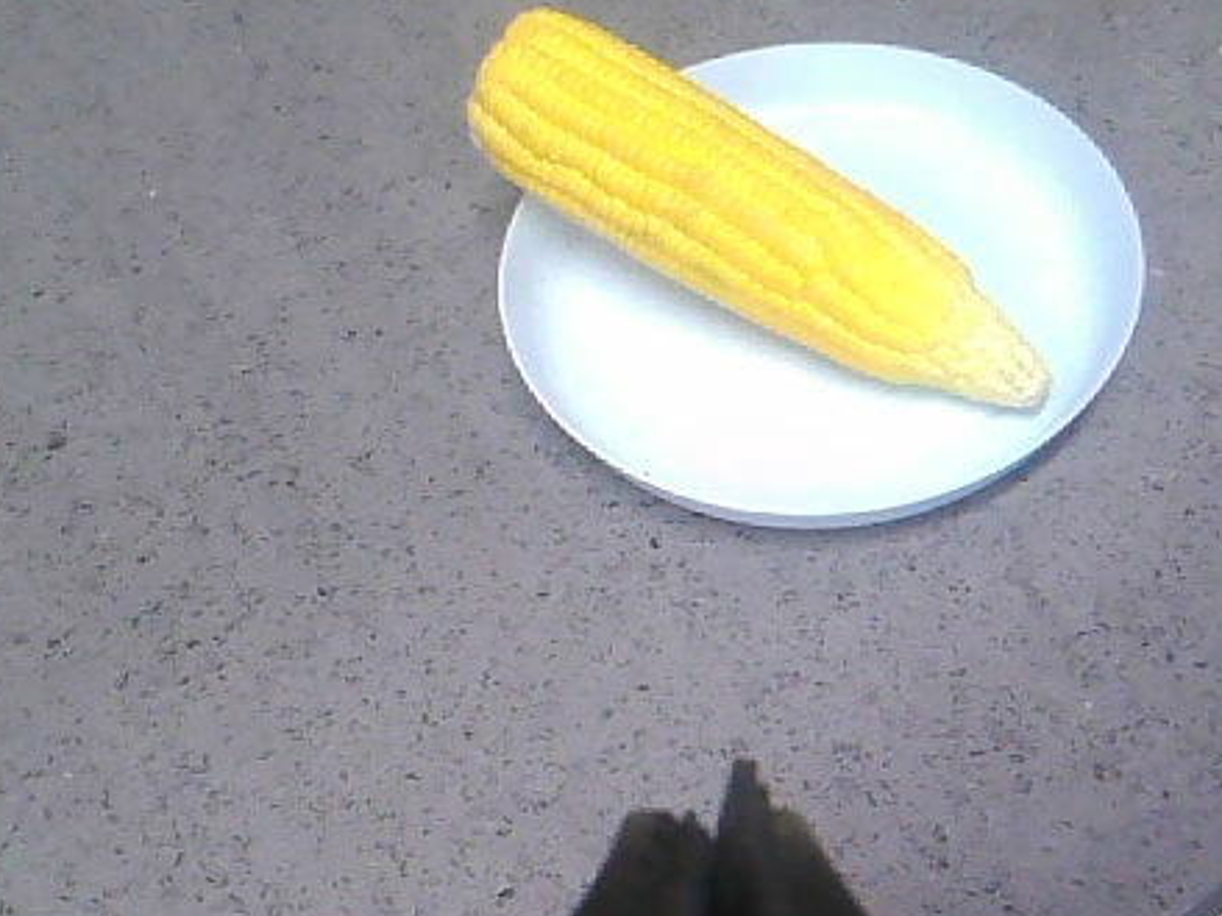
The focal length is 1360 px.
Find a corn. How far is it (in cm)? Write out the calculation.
Position in the image: (622, 143)
Opposite edges: (486, 62), (1042, 395)
Size in pixels = √((1042 - 486)² + (395 - 62)²) = 648 px
Actual size ≈ 17.8 cm
Distance from the camera = focal length × actual size / size in pixels = 1360 × 17.8 / 648 = 37.4 cm
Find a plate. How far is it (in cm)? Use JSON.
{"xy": [722, 416], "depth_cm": 38.4}
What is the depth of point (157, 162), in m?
0.466
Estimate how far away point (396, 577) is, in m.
0.369
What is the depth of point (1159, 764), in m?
0.325
